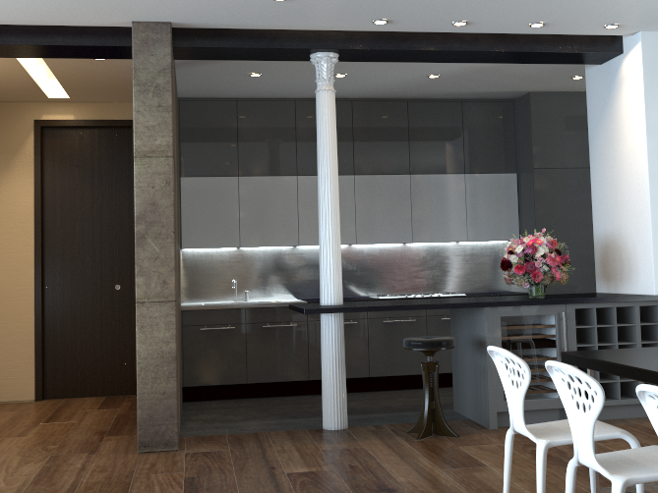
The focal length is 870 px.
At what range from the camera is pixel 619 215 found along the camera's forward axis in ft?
23.5

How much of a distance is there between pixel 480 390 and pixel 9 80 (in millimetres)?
4923

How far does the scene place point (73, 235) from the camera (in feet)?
29.3

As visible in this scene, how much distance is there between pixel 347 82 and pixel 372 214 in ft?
4.91

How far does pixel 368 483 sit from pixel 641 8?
3.80 m

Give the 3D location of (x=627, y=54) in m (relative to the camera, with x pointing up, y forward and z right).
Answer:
(1.55, 6.93, 2.40)

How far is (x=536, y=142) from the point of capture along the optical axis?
29.3ft

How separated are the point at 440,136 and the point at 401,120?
45cm

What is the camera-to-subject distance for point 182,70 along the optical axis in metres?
7.62

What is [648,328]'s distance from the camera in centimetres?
687

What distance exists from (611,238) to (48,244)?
5442mm

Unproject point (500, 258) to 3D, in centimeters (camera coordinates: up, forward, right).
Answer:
(-13, 965, 190)

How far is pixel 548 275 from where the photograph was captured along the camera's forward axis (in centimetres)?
679

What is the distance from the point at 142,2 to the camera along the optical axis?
568 cm

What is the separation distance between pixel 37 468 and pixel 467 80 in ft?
16.9

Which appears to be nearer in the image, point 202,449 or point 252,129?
point 202,449

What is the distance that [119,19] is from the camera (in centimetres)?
604

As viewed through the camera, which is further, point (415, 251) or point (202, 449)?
point (415, 251)

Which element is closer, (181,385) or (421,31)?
(421,31)

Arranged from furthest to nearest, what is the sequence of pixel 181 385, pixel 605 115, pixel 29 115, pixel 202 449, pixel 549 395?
pixel 29 115, pixel 181 385, pixel 605 115, pixel 549 395, pixel 202 449

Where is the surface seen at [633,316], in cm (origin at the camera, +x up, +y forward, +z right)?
(-54, 670, 235)

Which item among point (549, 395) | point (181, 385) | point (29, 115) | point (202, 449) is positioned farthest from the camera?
point (29, 115)

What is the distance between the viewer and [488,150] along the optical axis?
30.4 feet
